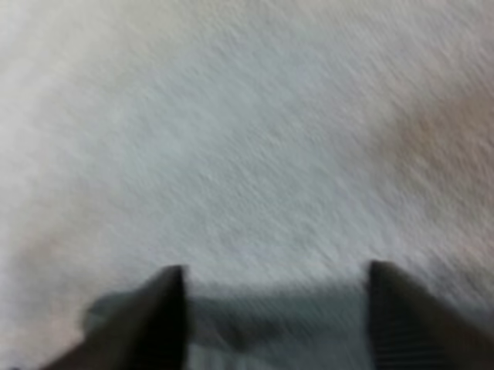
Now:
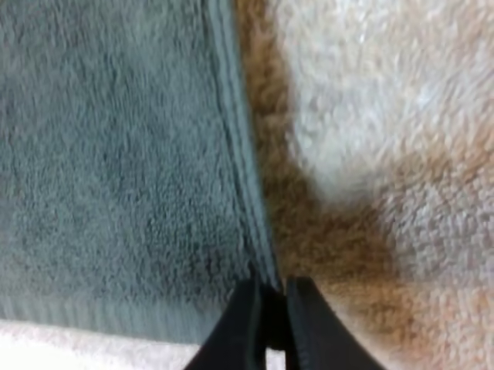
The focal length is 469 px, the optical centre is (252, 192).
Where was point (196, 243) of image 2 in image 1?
out of view
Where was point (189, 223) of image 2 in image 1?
out of view
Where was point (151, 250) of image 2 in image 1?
out of view
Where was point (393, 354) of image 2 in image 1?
out of view
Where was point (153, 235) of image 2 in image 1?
out of view
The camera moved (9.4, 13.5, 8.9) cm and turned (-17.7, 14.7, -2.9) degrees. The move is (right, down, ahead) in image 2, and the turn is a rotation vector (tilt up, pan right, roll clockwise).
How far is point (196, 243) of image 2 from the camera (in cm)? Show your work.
Match in image 1: out of view, so can't triangulate
Depth by eye ~ 14.1 cm
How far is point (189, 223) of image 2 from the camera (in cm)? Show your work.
Match in image 1: out of view, so can't triangulate
Depth by eye ~ 13.9 cm
